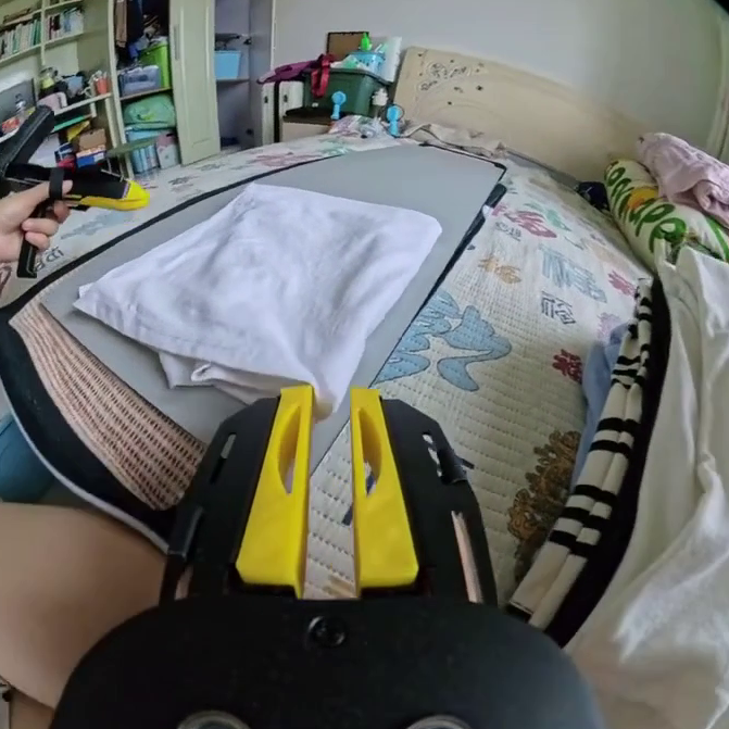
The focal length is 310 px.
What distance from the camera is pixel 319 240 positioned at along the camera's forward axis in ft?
1.23

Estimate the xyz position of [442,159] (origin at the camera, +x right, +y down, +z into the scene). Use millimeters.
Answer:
(314, -795, 1050)

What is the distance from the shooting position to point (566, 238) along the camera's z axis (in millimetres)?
667

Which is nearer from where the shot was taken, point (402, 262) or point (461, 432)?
point (461, 432)

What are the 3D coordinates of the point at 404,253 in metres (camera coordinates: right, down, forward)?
(0.050, -0.134, 0.365)

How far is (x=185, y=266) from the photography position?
1.055 ft

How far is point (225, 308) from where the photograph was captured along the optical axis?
0.905ft

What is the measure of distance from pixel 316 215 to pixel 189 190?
389mm

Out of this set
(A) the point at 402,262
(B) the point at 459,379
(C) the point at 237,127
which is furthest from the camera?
(C) the point at 237,127

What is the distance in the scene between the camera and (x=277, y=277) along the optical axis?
1.036ft

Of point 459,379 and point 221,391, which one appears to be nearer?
point 221,391

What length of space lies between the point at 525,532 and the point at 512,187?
3.700 ft

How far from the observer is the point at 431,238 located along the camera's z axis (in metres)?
0.41

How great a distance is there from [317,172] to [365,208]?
331mm

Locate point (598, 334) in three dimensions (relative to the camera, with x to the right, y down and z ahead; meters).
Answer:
(0.343, -0.052, 0.386)

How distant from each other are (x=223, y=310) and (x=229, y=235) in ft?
0.55

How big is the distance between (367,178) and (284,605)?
2.478ft

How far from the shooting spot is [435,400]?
0.859ft

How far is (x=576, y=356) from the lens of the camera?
1.105ft

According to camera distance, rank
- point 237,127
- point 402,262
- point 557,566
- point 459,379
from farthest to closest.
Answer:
1. point 237,127
2. point 402,262
3. point 459,379
4. point 557,566

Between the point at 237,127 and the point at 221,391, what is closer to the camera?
the point at 221,391

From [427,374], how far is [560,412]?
14.3cm

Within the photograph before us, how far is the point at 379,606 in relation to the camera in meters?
0.04
